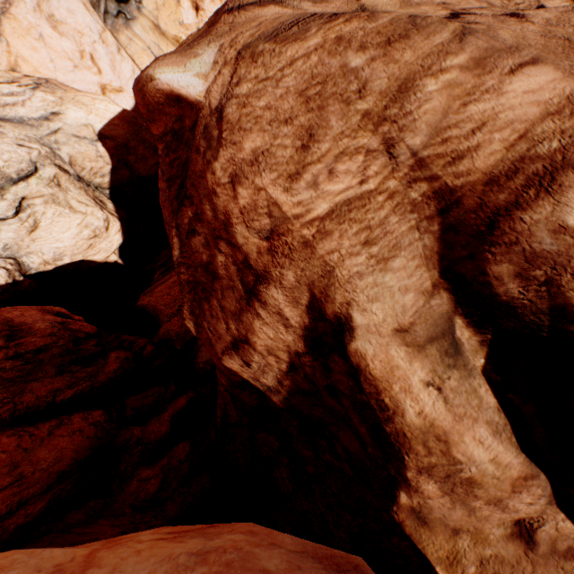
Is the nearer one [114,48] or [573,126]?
[573,126]

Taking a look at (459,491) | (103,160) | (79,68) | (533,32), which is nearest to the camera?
(459,491)

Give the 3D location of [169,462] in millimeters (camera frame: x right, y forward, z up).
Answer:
(-3470, 8508, -5198)

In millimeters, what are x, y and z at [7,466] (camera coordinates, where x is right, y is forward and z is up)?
(-6362, 6535, -4095)

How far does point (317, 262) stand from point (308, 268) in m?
0.23

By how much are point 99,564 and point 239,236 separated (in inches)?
171

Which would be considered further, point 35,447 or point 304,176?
point 35,447

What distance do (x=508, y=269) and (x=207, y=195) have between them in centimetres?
475

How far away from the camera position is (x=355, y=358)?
4387 millimetres

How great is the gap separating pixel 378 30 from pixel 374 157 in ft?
5.89

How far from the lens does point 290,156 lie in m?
4.42

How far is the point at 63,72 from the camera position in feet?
43.3

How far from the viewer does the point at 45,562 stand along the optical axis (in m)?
2.85

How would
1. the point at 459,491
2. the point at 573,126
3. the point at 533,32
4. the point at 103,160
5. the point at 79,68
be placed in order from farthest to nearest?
the point at 79,68 > the point at 103,160 > the point at 533,32 > the point at 459,491 > the point at 573,126

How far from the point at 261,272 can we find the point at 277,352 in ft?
5.71

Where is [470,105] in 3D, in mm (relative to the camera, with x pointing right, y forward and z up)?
(2446, 3828, 2422)

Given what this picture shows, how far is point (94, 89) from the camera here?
1407cm

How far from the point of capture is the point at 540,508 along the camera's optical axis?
4328mm

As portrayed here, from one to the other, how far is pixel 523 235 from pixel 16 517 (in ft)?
35.7

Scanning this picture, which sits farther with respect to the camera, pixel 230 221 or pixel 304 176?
pixel 230 221

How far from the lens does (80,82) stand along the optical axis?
1366 cm

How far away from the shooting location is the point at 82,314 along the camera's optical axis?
1412cm

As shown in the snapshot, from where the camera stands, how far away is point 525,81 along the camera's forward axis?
3941 mm
